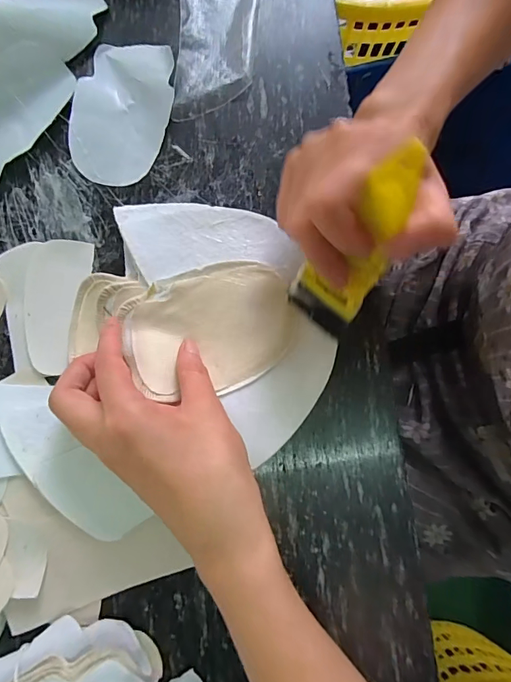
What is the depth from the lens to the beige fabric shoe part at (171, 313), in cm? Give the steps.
Opposite edges: (68, 344), (295, 324)
Actual size across the view ~ 14.7 cm
Apparent size = sqrt((295 - 68)**2 + (344 - 324)**2) = 228 px
Focal length ~ 410 px
Distance from the camera = focal length * actual size / apparent size = 410 * 14.7 / 228 = 26.4 cm
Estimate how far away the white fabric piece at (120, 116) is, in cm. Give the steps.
Opposite edges: (120, 47), (120, 187)
Actual size across the view ~ 10.3 cm
Apparent size = 187 - 47 = 140 px
Distance from the camera = focal length * actual size / apparent size = 410 * 10.3 / 140 = 30.2 cm
